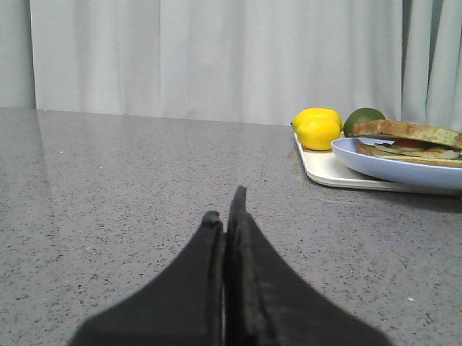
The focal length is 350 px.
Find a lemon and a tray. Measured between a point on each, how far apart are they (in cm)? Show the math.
Lemon: pixel (316, 131), depth: about 57.4 cm
Tray: pixel (325, 169), depth: about 51.0 cm
Gap across the image: about 6.0 cm
Depth gap = 57.4 - 51.0 = 6.4 cm
Distance = sqrt(gap across the image^2 + depth gap^2) = sqrt(6.0^2 + 6.4^2) = 8.8 cm
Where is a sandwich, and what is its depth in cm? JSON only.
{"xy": [424, 144], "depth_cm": 46.8}
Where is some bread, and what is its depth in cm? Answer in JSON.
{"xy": [376, 129], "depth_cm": 45.6}
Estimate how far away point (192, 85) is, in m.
0.774
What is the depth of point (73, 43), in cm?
76.5
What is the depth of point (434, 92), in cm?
75.0
